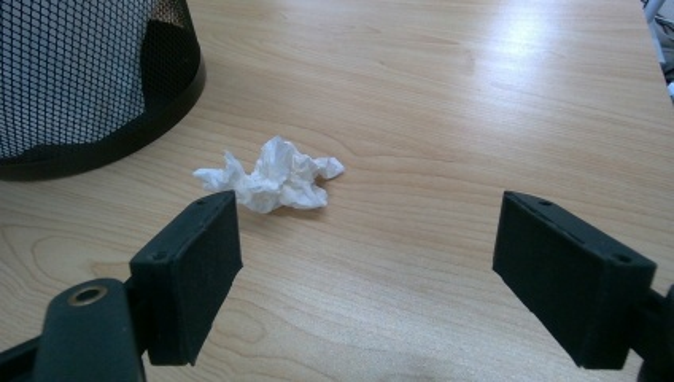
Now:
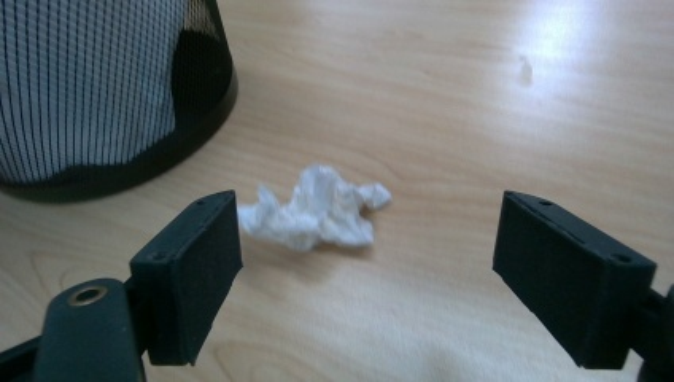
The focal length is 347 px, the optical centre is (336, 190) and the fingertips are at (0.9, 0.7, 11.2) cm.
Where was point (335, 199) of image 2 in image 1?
[292, 168]
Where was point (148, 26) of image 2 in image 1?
[117, 14]
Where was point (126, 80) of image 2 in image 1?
[96, 65]
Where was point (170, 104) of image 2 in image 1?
[139, 89]
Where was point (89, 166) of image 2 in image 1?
[60, 144]
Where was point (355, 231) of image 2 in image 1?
[310, 196]
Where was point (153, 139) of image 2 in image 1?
[123, 120]
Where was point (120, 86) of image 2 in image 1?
[89, 71]
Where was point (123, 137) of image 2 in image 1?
[93, 118]
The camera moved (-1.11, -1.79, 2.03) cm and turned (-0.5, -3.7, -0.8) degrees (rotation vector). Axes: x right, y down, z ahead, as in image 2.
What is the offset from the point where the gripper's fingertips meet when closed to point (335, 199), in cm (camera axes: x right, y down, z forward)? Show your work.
In image 1: (292, 168)
Lens distortion: small
Corrected for the turn = (292, 168) rotated by (0.5, 3.7, 0.8) degrees = (315, 165)
Parallax in y = 165 - 199 = -34 px
Pixels from centre = 165 - 190 = -25 px
Depth = (focal length * move down - pixels from centre * move ahead) / parallax = (347 * (-1.79) - (-25) * 2.03) / (-34) = (-621.13 - (-50.75)) / (-34) = -570.38 / (-34) = 16.8 cm
Right of the camera = (x - centre x) * depth / focal length = (335 - 336) * 16.8 / 347 = 0.0 cm
Down from the camera = (y - centre y) * depth / focal length = (199 - 190) * 16.8 / 347 = 0.4 cm
Offset = (right, down, depth) - fingertips = (0.0, 0.4, 16.8) - (0.9, 0.7, 11.2) = (-0.9, -0.3, 5.6) cm
Is that point where the fingertips would close? no
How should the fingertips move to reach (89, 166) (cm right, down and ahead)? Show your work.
In image 1: (60, 144)
Lens distortion: small
Corrected for the turn = (60, 144) rotated by (0.5, 3.7, 0.8) degrees = (95, 140)
Parallax in y = 140 - 166 = -26 px
Pixels from centre = 140 - 190 = -50 px
Depth = (focal length * move down - pixels from centre * move ahead) / parallax = (347 * (-1.79) - (-50) * 2.03) / (-26) = (-621.13 - (-101.5)) / (-26) = -519.63 / (-26) = 20.0 cm
Right of the camera ~ -14.4 cm
Down from the camera ~ -1.4 cm
Offset = (right, down, depth) - fingertips = (-14.4, -1.4, 20.0) - (0.9, 0.7, 11.2) = (-15.3, -2.1, 8.8) cm
Is that point where the fingertips would close? no
